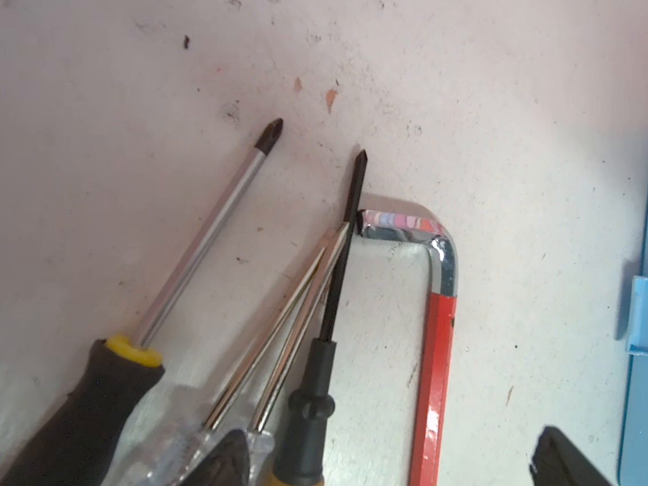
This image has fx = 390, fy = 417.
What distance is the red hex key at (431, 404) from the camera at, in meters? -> Approximately 0.161 meters
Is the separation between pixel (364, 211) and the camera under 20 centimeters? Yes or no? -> Yes
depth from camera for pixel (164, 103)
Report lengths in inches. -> Approximately 4.7 inches
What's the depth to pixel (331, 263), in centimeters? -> Approximately 13.8 centimeters
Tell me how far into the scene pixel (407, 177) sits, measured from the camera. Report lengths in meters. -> Approximately 0.155 meters
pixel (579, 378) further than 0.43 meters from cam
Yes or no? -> No
